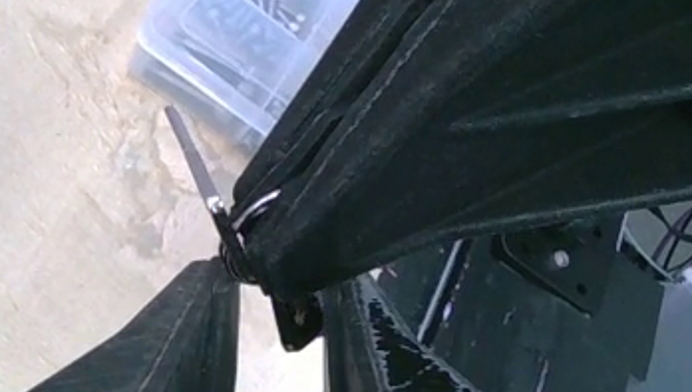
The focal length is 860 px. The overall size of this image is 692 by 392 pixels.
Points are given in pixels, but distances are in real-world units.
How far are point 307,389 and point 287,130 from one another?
0.282 m

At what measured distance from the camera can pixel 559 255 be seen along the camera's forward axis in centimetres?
47.4

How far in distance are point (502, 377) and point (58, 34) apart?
27.4 centimetres

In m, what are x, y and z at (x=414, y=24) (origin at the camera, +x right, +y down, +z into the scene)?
(0.009, -0.023, 0.113)

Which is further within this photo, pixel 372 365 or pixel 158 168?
pixel 158 168

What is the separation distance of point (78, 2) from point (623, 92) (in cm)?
34.2

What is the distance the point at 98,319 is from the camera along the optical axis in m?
0.357

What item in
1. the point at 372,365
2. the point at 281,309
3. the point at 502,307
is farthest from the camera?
the point at 502,307

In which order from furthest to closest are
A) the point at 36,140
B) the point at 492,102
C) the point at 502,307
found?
the point at 502,307 > the point at 36,140 > the point at 492,102

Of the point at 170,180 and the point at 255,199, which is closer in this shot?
the point at 255,199

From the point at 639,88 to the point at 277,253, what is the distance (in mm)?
56

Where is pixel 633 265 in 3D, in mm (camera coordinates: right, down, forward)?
(167, 40, 505)

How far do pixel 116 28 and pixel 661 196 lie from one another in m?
0.331

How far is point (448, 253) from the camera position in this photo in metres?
0.453

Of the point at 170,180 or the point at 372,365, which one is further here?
the point at 170,180

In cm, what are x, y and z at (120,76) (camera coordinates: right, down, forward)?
(-10.8, -5.7, 40.3)

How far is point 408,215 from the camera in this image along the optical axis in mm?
130

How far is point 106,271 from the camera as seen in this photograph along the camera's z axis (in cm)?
36.6

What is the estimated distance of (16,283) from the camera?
0.346m

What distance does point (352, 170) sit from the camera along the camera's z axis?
0.391ft

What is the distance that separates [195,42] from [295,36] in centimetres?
5.3

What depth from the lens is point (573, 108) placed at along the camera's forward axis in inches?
4.68

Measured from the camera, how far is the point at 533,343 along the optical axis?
1.484 feet
